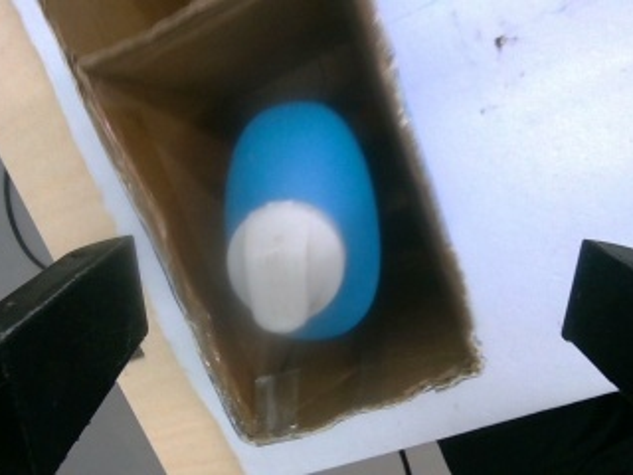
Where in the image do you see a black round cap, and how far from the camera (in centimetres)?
I don't see the black round cap anywhere in the frame.
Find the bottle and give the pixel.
[303, 224]
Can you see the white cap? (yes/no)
Yes
